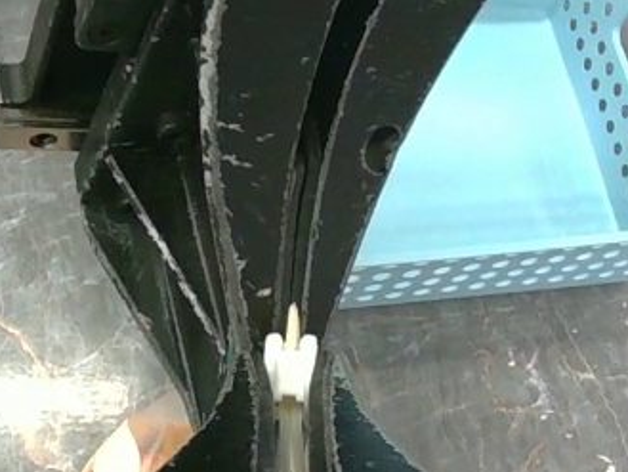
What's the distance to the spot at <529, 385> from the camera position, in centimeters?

42.5

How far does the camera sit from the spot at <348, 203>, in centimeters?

15.1

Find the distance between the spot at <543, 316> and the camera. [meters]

0.443

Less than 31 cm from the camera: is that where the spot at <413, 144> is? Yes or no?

No

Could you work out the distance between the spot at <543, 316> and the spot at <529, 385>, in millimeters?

40

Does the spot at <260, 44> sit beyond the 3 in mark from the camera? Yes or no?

Yes

